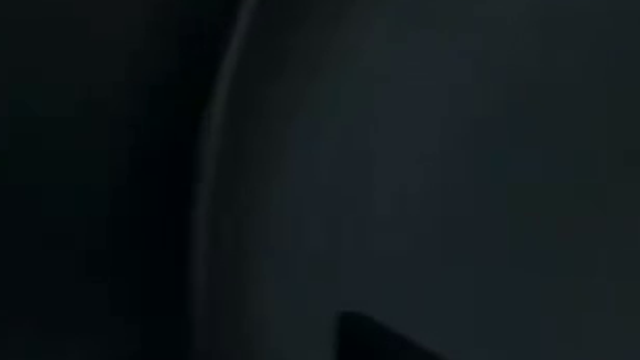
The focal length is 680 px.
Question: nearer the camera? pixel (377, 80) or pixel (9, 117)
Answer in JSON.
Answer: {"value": "pixel (9, 117)"}

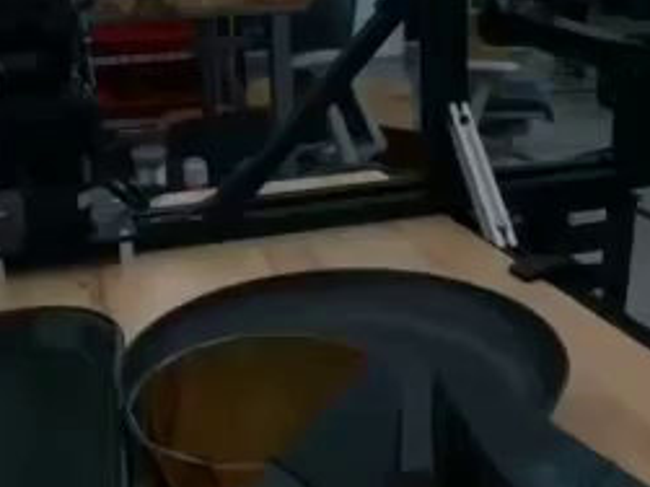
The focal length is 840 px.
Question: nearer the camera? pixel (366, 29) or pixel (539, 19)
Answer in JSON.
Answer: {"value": "pixel (366, 29)"}

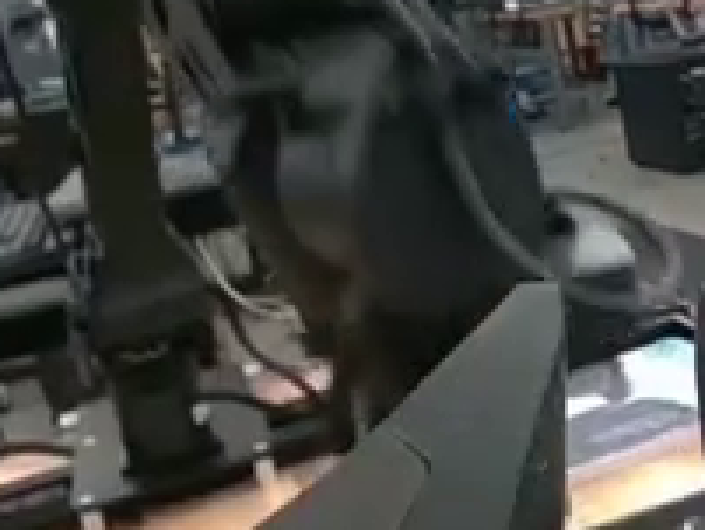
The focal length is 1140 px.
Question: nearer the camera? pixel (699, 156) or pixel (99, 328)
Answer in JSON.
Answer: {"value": "pixel (99, 328)"}

